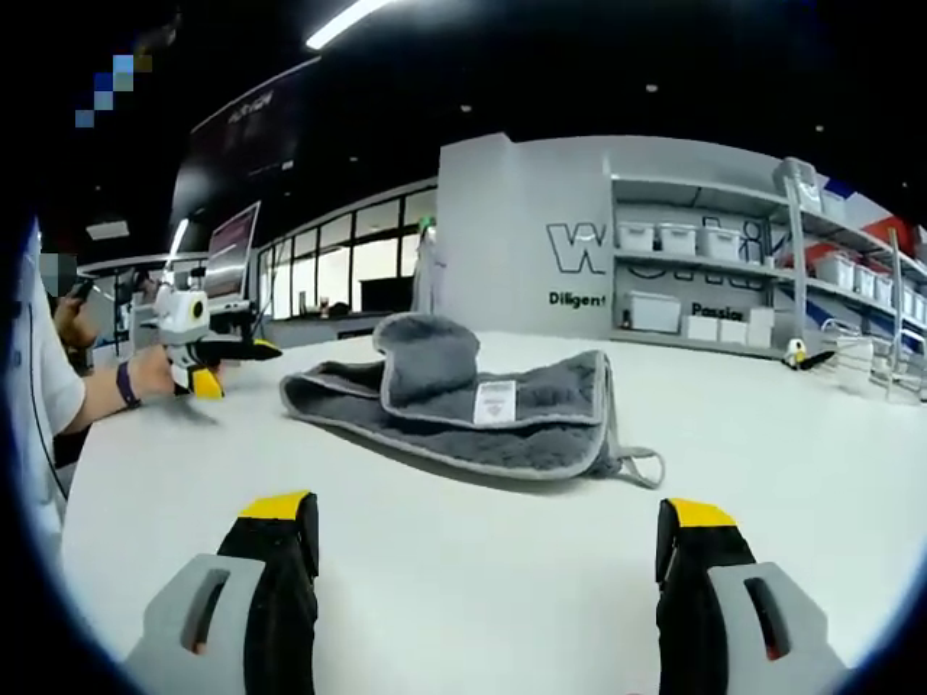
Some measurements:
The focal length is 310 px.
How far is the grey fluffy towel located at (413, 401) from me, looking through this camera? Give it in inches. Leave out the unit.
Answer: 10.0
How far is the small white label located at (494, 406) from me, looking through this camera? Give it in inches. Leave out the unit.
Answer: 9.1
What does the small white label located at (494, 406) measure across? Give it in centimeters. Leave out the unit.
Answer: 3.0
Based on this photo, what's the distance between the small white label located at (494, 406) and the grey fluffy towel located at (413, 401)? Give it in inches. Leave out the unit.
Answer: 2.8
